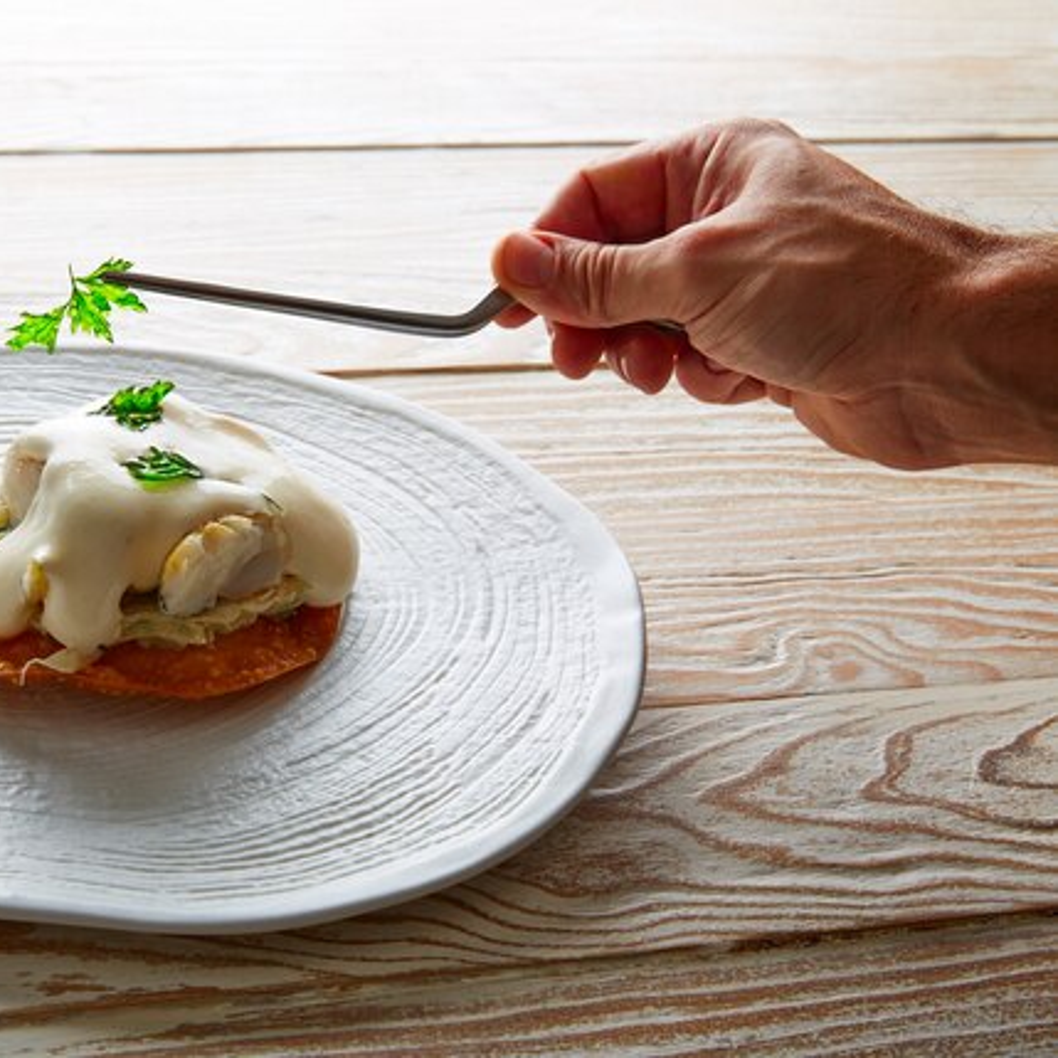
Based on the photo, the length of the green herb garnish @ x=77, y=309 is estimated at 4 cm.
In camera coordinates, the metal tongs has a depth of 80 cm.
The length of the metal tongs is about 15 cm.
The estimated depth of the green herb garnish @ x=77, y=309 from the camera is 82 cm.
